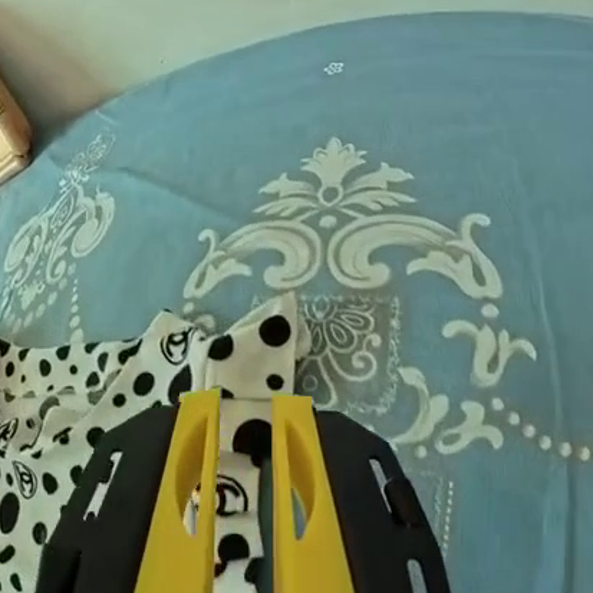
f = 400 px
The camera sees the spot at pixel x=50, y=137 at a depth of 0.756 m.
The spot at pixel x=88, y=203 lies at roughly 0.536 m from the camera.
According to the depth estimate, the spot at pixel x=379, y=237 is 0.332 m from the camera.
